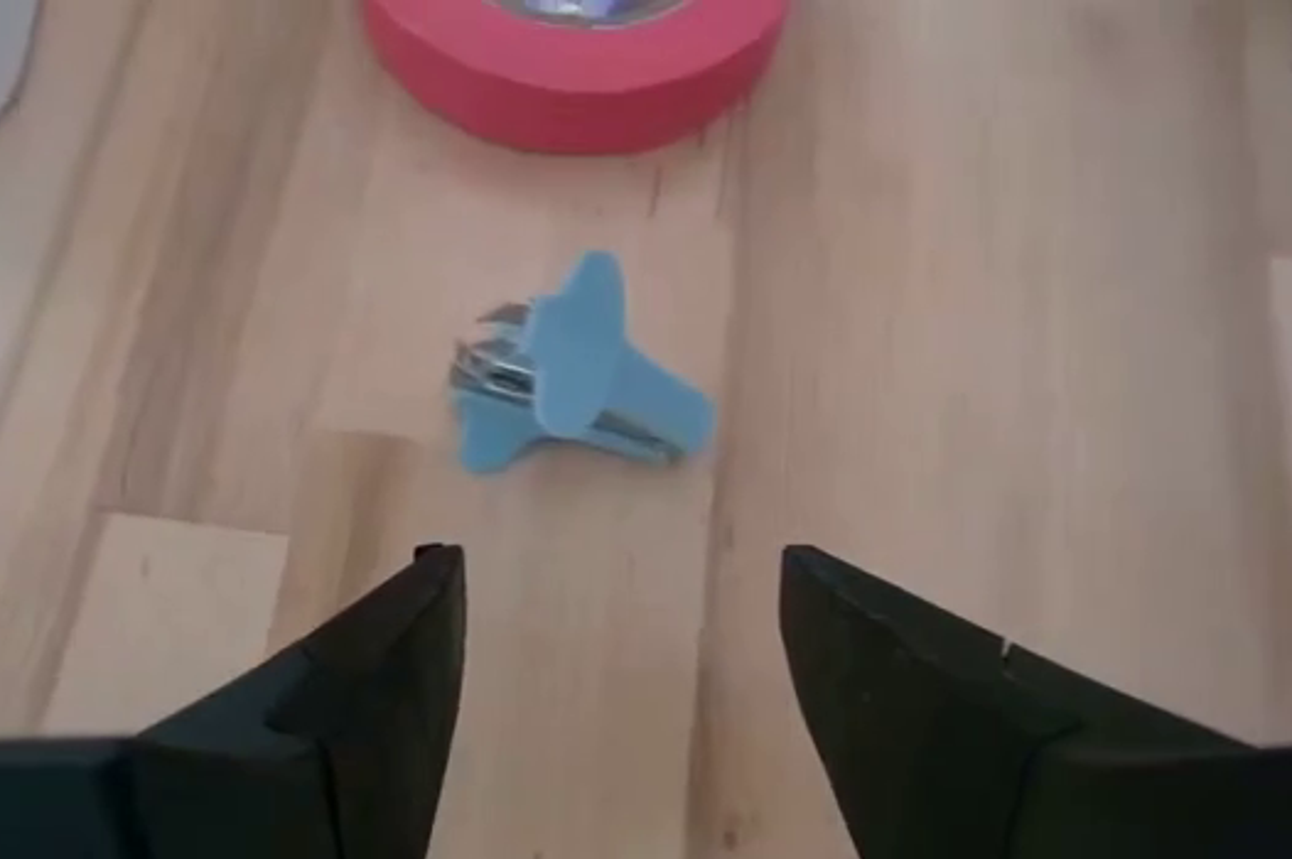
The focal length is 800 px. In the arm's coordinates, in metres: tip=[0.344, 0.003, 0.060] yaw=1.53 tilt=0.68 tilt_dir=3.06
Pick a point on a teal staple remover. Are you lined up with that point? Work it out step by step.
Teal staple remover: at (553, 381)
Where the gripper would land if lowered straight down: (596, 636)
Offset right in the picture ≈ -0.010 m
Offset up in the picture ≈ 0.041 m
Picture right, in the arm's axes = (cos(yaw), sin(yaw)) = (cos(1.53), sin(1.53)) = (0.041, 0.999)
Picture up, in the arm's axes = (-sin(yaw), cos(yaw)) = (-0.999, 0.041)
Move = offset right × picture right + offset up × picture up = -0.010 × (0.041, 0.999) + 0.041 × (-0.999, 0.041) = (-0.041, -0.008) m
Goal = tip + move = (0.344, 0.003) + (-0.041, -0.008) = (0.303, -0.005) m
Length of the move = √((-0.041)² + (-0.008)²) = 0.042 m
Lined up (within 0.02 m)? 0.042 ≥ 0.02, so no
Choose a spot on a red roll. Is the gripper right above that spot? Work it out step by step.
Red roll: at (558, 87)
Where the gripper would land if lowered straight down: (596, 636)
Offset right in the picture ≈ -0.008 m
Offset up in the picture ≈ 0.119 m
Picture right, in the arm's axes = (cos(yaw), sin(yaw)) = (cos(1.53), sin(1.53)) = (0.041, 0.999)
Picture up, in the arm's axes = (-sin(yaw), cos(yaw)) = (-0.999, 0.041)
Move = offset right × picture right + offset up × picture up = -0.008 × (0.041, 0.999) + 0.119 × (-0.999, 0.041) = (-0.119, -0.003) m
Goal = tip + move = (0.344, 0.003) + (-0.119, -0.003) = (0.225, 0.000) m
Length of the move = √((-0.119)² + (-0.003)²) = 0.119 m
Lined up (within 0.02 m)? 0.119 ≥ 0.02, so no
